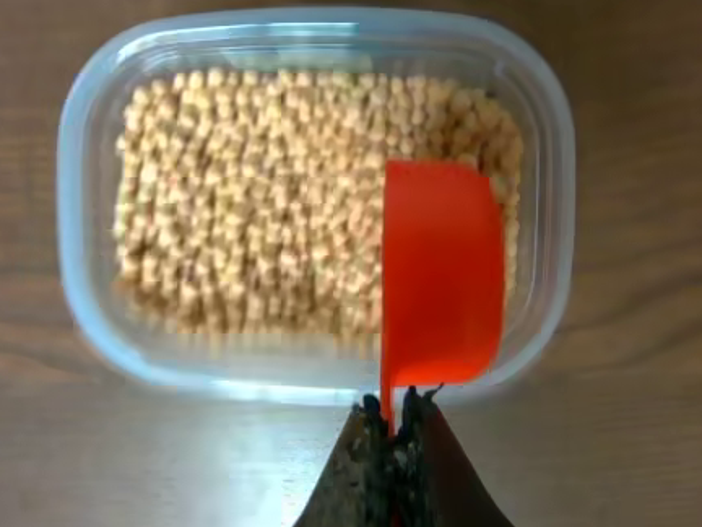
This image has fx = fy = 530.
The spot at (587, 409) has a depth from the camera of 22.8 cm.
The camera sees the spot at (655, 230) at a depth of 21.7 cm.
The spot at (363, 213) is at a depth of 19.0 cm.
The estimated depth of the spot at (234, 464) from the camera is 25.1 cm.
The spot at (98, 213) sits 17.7 cm from the camera.
